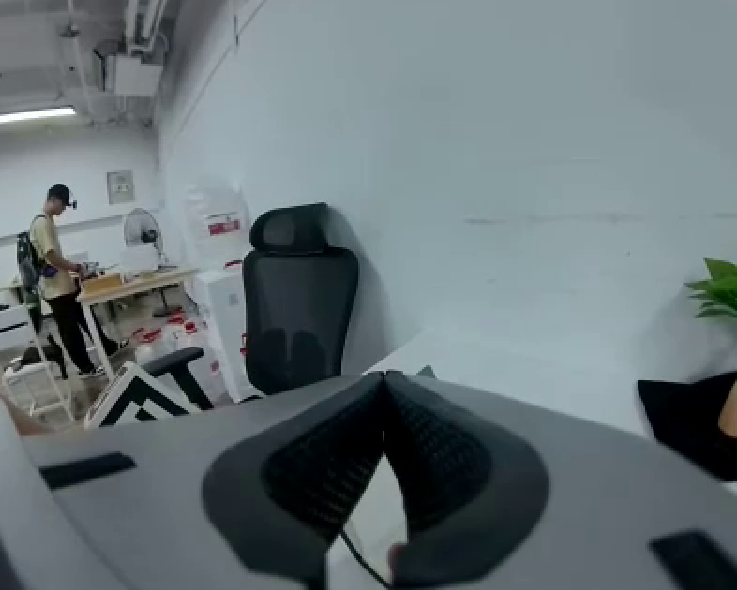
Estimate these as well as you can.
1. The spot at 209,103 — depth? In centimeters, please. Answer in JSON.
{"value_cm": 151.2}
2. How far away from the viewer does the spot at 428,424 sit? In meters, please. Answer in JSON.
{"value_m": 0.084}
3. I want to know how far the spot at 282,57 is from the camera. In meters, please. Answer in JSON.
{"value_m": 0.837}
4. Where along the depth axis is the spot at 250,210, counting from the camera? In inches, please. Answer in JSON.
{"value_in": 53.8}
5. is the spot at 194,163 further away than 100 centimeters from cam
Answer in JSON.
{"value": true}
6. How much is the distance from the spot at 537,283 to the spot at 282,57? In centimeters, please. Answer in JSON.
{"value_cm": 117.9}
